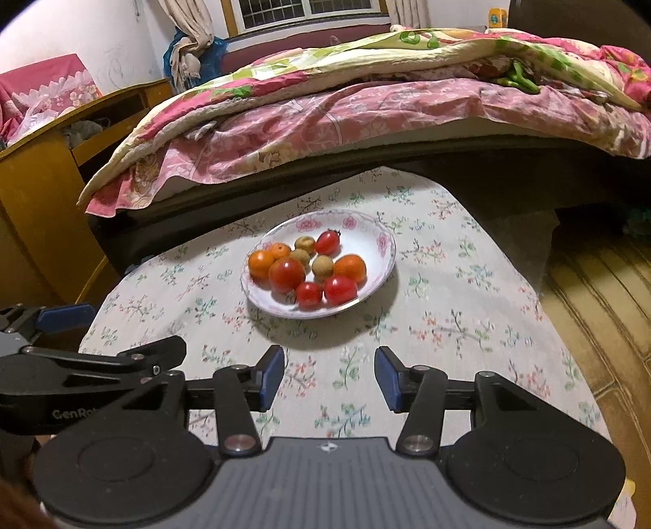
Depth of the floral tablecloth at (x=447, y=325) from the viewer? It's roughly 28.6 cm from the lens.
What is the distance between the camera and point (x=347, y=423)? The camera is 23.9 cm from point (x=347, y=423).
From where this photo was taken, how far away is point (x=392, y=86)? Approximately 43.5 cm.
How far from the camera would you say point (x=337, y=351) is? 29.3 cm, roughly.
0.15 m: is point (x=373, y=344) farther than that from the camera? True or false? True
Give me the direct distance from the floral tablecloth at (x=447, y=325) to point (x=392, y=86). Somewhere around 41.0 cm.
